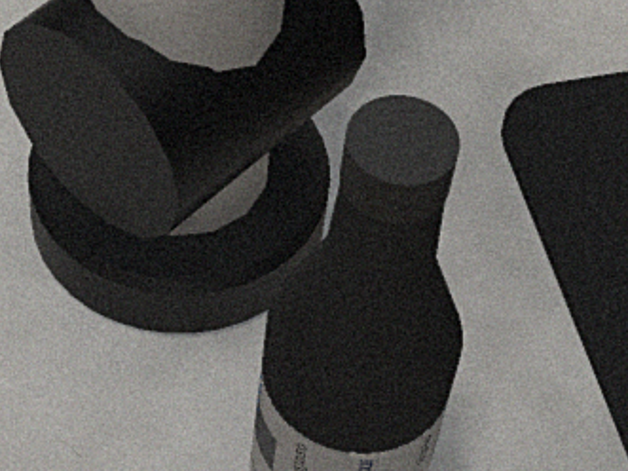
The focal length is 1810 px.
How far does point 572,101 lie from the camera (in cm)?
77.8

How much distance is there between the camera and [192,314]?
691 mm

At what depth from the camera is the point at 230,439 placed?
0.681 metres

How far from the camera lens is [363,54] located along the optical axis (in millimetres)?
667

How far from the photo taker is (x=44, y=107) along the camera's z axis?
2.126 feet

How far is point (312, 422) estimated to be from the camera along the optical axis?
1.785 ft

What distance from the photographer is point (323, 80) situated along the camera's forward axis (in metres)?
0.655

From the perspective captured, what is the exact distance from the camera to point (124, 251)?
684 millimetres
